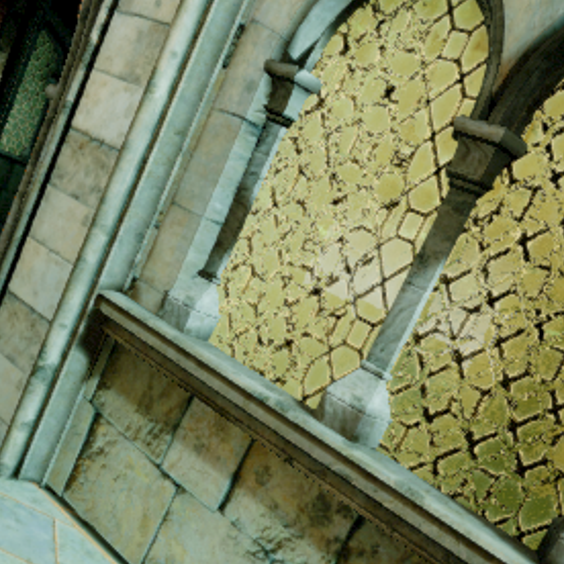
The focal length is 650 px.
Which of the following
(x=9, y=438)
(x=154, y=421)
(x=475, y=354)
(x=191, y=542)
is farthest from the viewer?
(x=475, y=354)

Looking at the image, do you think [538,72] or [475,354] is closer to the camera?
[538,72]

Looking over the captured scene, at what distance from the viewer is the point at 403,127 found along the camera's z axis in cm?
1660

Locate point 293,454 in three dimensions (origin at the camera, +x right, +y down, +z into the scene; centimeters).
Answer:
(4, 65, 236)

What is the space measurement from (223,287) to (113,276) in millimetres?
565

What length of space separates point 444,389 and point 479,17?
1732 cm

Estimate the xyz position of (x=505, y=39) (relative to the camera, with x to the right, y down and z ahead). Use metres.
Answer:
(0.76, -0.80, 2.33)

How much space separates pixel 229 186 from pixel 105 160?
0.63 meters

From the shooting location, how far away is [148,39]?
3149 mm

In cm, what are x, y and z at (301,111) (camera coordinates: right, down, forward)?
(9, -70, 290)

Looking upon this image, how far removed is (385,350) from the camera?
7.89 ft

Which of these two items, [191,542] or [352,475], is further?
[191,542]

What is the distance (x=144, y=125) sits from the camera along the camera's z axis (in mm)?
3034

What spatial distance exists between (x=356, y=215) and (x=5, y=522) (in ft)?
49.2

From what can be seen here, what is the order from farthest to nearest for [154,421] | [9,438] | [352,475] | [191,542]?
[9,438]
[154,421]
[191,542]
[352,475]

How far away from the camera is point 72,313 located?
3084 millimetres

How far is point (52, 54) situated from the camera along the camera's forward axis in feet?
33.8

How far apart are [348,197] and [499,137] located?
15.2m

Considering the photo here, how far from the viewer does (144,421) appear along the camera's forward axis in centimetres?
291

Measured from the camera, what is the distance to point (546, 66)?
2.27 metres

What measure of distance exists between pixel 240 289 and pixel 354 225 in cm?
1443

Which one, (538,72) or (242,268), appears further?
(242,268)

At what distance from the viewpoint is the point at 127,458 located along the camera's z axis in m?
2.91
